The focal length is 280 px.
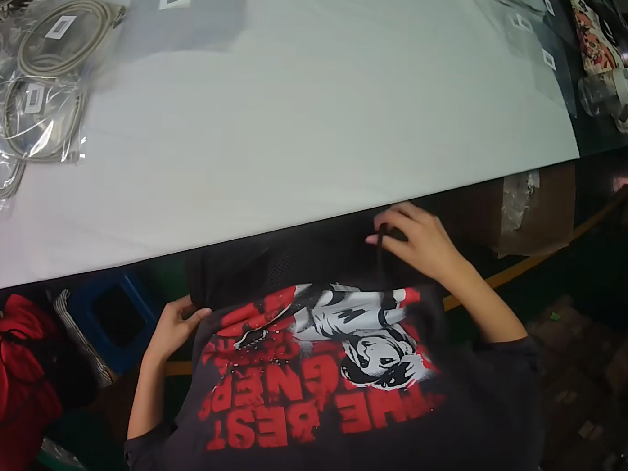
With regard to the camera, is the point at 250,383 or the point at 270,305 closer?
the point at 250,383

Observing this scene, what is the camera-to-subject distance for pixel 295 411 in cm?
20.7

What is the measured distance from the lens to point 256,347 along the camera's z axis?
0.304 meters

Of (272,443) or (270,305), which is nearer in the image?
(272,443)

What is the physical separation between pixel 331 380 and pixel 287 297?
4.87 inches

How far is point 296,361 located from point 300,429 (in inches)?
2.79

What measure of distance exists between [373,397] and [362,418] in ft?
0.071

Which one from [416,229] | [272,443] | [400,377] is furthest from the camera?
[416,229]

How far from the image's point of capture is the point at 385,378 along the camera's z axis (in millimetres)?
223

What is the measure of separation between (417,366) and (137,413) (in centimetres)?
38.5

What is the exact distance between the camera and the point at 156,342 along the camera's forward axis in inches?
12.88

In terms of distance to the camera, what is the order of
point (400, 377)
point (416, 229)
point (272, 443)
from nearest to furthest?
point (272, 443), point (400, 377), point (416, 229)

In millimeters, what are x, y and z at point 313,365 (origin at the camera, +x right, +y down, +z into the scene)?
(1, 124, 242)

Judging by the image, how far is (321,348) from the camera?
26.4 cm

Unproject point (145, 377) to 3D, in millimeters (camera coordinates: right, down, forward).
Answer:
(-236, 210, 304)

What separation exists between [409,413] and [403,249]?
188mm

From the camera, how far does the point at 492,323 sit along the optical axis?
0.276m

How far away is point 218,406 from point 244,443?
53 mm

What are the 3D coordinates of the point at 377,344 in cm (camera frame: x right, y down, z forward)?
(6.6, 11.1, 26.1)

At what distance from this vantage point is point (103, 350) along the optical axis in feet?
1.847

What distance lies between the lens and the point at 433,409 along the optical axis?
0.184 m

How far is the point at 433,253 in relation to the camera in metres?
0.299
